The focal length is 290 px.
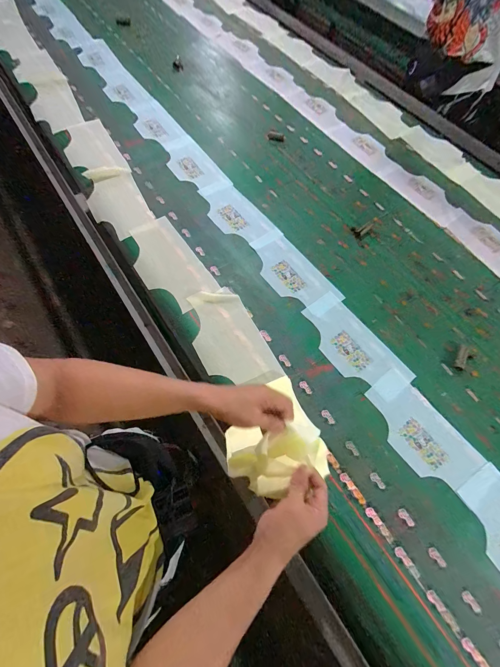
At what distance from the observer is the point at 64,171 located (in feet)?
2.921

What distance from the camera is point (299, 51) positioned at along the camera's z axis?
1.229 meters

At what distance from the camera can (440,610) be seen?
493 mm

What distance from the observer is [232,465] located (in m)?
0.500

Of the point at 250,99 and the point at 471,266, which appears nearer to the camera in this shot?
the point at 471,266

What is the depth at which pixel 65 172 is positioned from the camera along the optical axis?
88.5 centimetres

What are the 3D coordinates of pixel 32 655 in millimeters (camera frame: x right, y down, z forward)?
(-146, 217, 194)

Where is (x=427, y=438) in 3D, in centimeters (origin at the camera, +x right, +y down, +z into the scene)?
(37.6, 22.2, 60.8)

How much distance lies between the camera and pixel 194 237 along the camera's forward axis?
0.808m

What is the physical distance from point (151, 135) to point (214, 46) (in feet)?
2.152

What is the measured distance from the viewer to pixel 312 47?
4.219 ft

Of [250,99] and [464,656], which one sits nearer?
[464,656]

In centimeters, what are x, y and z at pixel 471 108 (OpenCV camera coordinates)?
(87.2, -88.6, 113.1)

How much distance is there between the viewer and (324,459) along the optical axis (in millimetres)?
445

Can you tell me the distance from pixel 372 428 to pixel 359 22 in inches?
62.85

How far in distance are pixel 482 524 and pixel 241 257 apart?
77.8cm

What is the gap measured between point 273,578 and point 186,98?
1384 millimetres

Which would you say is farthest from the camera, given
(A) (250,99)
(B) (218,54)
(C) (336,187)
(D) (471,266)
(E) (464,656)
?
(B) (218,54)

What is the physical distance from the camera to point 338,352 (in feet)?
2.237

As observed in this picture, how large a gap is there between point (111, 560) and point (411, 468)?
21.85 inches

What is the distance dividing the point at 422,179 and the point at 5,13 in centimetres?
160.6

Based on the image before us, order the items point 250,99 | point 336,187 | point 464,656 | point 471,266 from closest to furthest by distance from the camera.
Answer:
point 464,656, point 471,266, point 336,187, point 250,99
